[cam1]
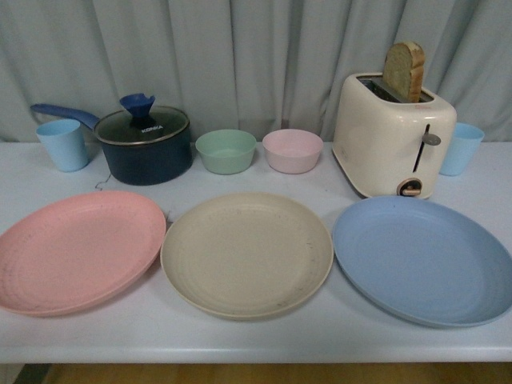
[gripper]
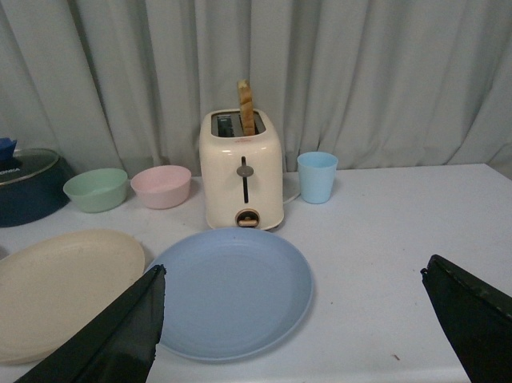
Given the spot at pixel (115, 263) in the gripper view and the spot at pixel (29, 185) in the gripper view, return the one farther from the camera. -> the spot at pixel (29, 185) in the gripper view
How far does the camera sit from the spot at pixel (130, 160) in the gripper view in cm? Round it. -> 69 centimeters
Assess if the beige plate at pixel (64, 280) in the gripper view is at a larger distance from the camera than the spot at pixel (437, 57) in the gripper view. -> no
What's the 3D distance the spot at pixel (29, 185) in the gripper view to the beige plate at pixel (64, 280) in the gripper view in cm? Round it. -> 23 centimeters
